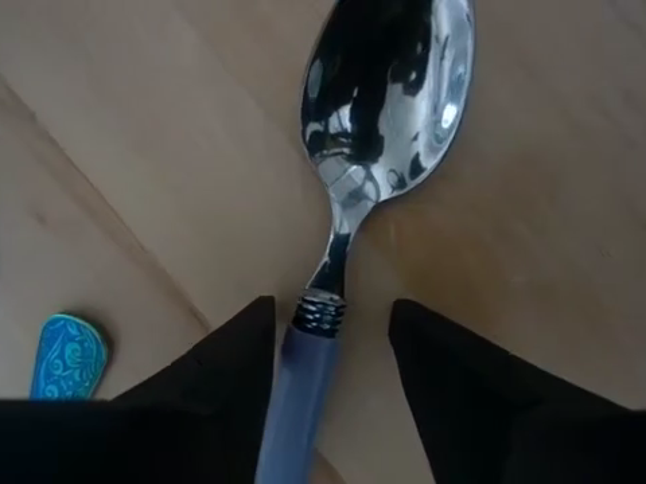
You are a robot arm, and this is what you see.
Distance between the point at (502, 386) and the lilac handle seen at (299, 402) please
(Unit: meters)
approximately 0.056 meters

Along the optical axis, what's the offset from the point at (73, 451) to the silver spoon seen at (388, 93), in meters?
approximately 0.062 meters

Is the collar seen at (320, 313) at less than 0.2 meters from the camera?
yes

